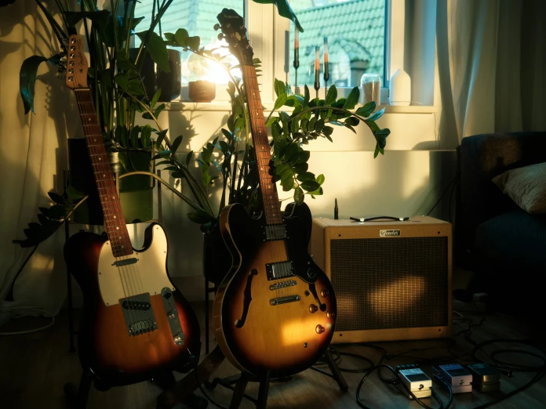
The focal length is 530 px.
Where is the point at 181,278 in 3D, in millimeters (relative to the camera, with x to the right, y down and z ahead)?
(-387, 314, 2261)

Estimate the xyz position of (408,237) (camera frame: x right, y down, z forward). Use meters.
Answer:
(0.44, 0.11, 1.75)

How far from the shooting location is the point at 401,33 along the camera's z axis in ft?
8.17

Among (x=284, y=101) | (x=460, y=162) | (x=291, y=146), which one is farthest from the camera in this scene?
(x=460, y=162)

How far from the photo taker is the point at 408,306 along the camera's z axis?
1.77 meters

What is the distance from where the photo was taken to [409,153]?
227 cm

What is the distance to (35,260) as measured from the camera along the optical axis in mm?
2006

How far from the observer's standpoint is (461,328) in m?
1.91

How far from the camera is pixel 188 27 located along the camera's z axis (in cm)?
231

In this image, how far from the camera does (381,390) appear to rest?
142 cm

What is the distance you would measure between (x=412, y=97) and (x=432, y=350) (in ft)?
4.27

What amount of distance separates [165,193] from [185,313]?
83 centimetres

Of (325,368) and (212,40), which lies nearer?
(325,368)

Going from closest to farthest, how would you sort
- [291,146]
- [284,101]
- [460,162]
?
[291,146] → [284,101] → [460,162]

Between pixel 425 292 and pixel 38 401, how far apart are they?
1197 mm

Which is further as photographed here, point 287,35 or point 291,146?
point 287,35

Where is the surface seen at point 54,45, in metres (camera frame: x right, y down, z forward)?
(-0.80, -0.59, 1.97)

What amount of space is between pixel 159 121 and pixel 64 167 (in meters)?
0.40

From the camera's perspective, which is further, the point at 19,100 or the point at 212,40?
the point at 212,40

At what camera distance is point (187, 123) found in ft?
6.94

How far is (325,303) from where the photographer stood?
1378 mm

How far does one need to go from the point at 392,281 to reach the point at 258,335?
648 mm

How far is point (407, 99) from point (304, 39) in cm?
55
